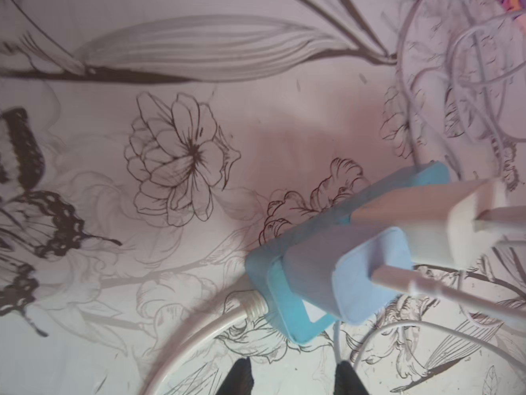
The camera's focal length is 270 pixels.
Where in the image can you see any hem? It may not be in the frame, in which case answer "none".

none

So how far away from us is the pale blue brick seen at (347, 275) in this picture? [cm]
It may not be in the frame, in which case answer "none".

10.0 centimeters.

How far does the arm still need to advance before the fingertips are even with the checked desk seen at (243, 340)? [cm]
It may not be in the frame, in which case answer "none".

none

